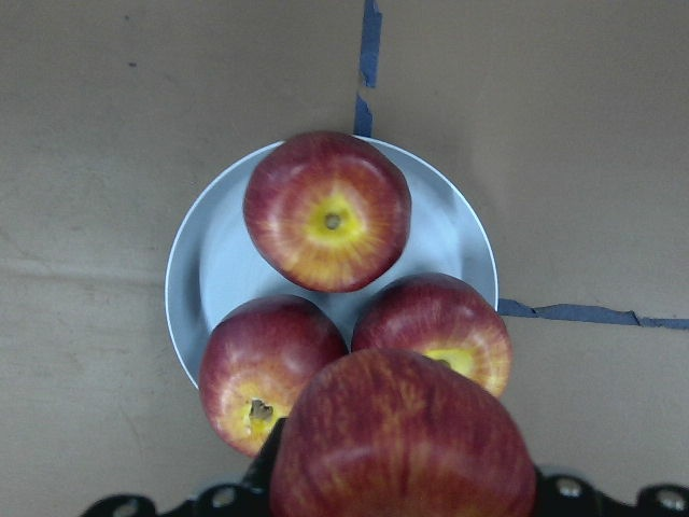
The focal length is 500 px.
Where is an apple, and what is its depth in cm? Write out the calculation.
Position in the image: (328, 201)
Endpoints: (271, 153), (386, 269)
Size in pixels = √((386 − 271)² + (269 − 153)²) = 163 px
Physical size ≈ 7.4 cm
Distance from the camera = focal length × physical size / size in pixels = 500 × 7.4 / 163 = 22.7 cm
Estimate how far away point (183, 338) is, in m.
0.28
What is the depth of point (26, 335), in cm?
29.9
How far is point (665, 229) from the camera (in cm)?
28.8
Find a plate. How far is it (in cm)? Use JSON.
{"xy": [219, 271], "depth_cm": 28.4}
